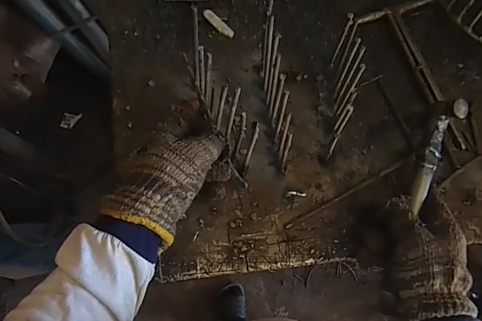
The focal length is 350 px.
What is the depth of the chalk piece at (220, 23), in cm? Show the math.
Endpoints: (204, 10), (232, 38)
True span ≈ 5.4 cm
Span in pixels = sqrt((232 - 204)^2 + (38 - 10)^2) = 40 px
Distance = focal length * true span / span in pixels = 350 * 5.4 / 40 = 47.3 cm
